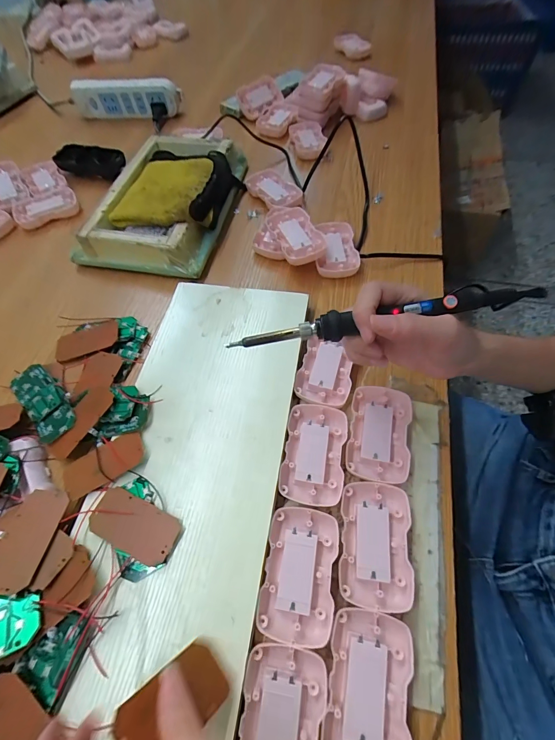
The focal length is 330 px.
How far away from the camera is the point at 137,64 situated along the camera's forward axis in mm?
812

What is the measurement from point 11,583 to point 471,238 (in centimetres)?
180.9

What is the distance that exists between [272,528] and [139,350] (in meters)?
0.238

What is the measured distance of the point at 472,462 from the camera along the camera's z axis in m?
0.417

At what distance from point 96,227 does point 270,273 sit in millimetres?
227

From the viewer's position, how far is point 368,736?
210 mm

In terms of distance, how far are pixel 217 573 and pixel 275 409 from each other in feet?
0.461

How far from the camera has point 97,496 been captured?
282 millimetres

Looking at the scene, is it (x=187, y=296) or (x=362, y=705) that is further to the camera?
(x=187, y=296)

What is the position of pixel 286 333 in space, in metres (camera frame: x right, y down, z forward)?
(0.007, -0.027, 0.246)

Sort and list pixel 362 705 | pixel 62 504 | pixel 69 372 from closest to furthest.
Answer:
pixel 362 705, pixel 62 504, pixel 69 372

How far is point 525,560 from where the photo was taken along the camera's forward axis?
1.031ft

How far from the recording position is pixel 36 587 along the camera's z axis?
0.245 m

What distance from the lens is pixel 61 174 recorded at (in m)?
0.529

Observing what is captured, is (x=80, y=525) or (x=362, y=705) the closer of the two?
(x=362, y=705)

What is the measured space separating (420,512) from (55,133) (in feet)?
2.901

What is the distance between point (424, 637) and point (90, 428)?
325 mm

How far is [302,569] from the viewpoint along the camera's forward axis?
10.10 inches

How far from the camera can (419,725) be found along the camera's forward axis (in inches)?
8.77

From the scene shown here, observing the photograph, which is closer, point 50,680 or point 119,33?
point 50,680

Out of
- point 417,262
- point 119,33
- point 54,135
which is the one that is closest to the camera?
point 417,262

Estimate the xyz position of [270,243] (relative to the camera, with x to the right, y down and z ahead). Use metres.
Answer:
(-0.010, -0.169, 0.441)

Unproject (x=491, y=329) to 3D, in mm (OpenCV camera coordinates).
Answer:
(860, -164, 1335)
